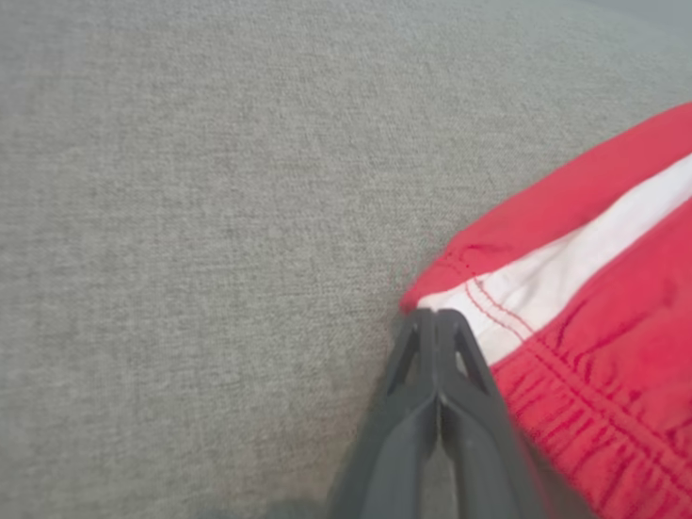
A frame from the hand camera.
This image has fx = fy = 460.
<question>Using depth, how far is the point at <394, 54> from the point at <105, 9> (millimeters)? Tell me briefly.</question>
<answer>About 102mm apart.</answer>
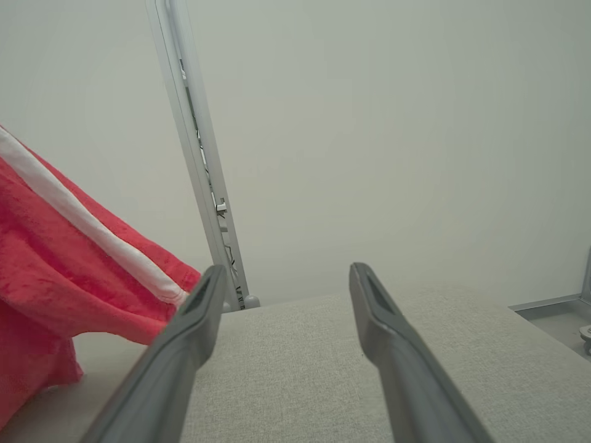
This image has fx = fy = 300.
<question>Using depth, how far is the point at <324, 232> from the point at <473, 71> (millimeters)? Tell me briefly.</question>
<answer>About 473mm apart.</answer>
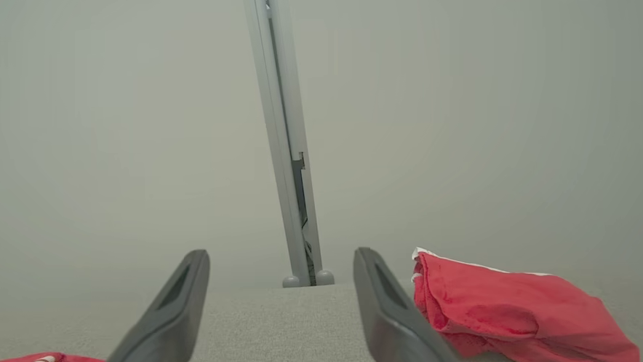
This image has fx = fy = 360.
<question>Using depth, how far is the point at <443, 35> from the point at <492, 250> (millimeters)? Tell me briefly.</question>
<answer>About 413mm apart.</answer>
